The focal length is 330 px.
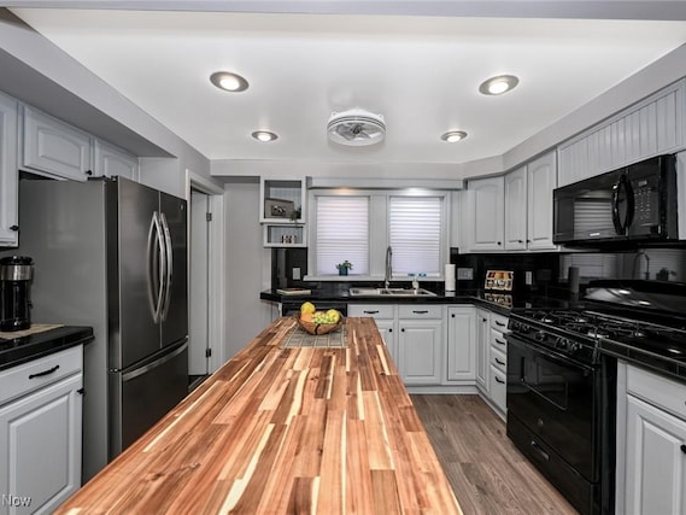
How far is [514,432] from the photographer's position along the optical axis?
7.77ft

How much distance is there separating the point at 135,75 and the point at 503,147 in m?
2.98

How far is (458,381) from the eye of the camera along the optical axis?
10.7 feet

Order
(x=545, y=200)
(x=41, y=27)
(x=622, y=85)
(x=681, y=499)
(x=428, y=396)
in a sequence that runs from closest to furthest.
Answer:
(x=681, y=499), (x=41, y=27), (x=622, y=85), (x=545, y=200), (x=428, y=396)

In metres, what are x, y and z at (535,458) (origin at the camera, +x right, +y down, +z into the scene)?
(1.24, 1.29, 2.11)

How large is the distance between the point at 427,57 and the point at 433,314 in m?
2.27

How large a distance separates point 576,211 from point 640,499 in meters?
1.64

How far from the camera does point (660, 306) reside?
1923 millimetres

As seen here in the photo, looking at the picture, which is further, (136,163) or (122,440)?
(136,163)

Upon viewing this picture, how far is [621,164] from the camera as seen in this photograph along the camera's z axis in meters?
1.98

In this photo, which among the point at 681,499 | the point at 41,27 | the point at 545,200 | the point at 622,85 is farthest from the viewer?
the point at 545,200

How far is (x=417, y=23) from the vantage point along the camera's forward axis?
1.48 m

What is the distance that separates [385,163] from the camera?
3.61m

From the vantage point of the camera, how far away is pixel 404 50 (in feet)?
5.45

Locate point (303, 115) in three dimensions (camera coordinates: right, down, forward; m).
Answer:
(-0.29, -1.04, 2.44)

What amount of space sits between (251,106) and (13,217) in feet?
4.82

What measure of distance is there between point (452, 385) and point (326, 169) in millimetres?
2569

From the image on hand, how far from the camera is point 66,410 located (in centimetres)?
175

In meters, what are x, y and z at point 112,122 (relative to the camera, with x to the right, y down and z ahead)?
(-1.45, -0.85, 2.14)

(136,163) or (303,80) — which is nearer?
(303,80)

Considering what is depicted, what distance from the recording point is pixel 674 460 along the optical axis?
1312mm

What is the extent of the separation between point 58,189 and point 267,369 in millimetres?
1629
